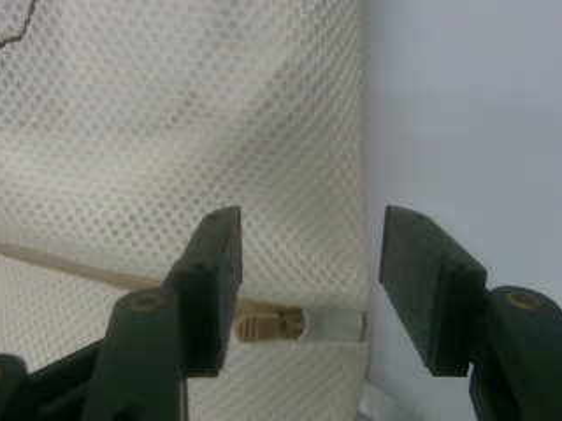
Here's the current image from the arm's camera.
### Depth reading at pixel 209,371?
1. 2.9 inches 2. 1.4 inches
1

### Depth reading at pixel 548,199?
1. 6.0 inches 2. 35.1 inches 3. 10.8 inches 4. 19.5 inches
1

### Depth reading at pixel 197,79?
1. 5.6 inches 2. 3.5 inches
1

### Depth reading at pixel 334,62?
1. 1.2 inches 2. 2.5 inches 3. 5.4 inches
3

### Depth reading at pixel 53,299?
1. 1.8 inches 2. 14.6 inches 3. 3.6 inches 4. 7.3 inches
4

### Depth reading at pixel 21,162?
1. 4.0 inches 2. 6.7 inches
2

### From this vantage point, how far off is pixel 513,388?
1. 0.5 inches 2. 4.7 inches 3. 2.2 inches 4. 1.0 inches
3

